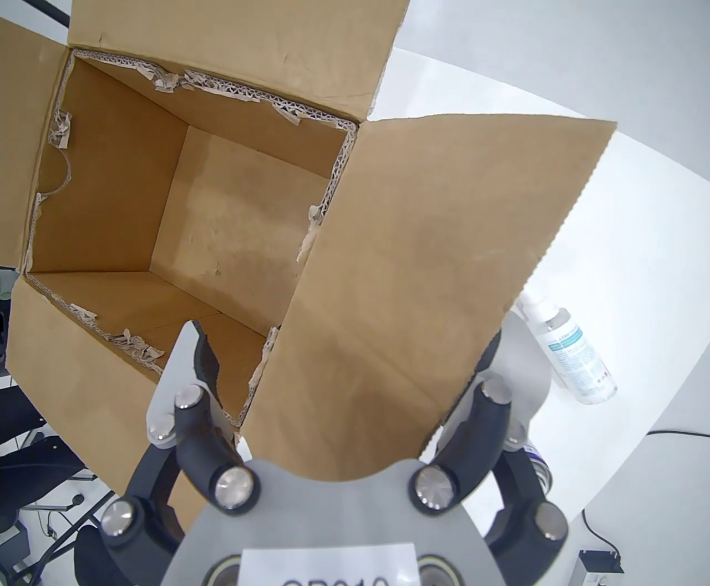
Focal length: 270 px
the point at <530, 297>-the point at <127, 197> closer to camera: The point at <530, 297>
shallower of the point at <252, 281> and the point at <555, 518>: The point at <555, 518>
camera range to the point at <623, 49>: 27 inches
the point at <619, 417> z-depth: 11 inches
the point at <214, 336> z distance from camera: 12 inches
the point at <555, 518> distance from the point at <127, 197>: 18 inches
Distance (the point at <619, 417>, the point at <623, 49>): 43 inches
